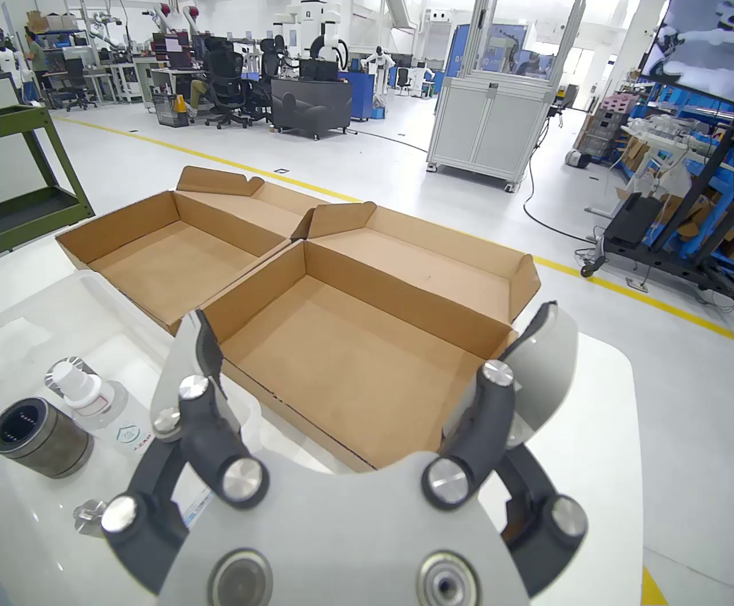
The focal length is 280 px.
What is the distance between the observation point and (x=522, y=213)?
207.8 cm

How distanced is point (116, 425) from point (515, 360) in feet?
0.94

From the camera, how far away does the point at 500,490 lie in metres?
0.26

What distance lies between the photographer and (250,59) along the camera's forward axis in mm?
3698

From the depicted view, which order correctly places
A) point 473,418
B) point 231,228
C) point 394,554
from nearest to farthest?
point 394,554 → point 473,418 → point 231,228

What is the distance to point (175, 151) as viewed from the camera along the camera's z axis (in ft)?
8.78

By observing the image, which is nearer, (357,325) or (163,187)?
(357,325)

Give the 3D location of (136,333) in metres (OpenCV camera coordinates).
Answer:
(-0.288, 0.053, 0.344)

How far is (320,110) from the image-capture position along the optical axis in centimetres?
305.4

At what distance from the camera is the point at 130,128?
3.25m

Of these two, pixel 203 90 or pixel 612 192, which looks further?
pixel 203 90

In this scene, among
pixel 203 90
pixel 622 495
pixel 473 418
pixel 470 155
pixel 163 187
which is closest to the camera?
pixel 473 418

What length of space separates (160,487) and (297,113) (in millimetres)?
3821

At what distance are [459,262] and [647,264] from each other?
1736 mm

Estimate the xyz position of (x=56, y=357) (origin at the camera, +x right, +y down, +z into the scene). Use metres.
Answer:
(-0.364, 0.077, 0.306)

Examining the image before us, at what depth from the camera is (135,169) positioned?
2264 millimetres

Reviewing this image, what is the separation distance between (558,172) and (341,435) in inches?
149.60

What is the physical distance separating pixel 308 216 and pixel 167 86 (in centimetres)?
476.7

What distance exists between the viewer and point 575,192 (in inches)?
98.79

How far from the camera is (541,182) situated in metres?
2.65

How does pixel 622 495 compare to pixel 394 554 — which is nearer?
pixel 394 554

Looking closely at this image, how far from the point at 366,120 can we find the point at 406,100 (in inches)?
63.68

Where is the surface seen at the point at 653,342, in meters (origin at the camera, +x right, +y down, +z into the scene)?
(1.336, 0.228, 1.149)
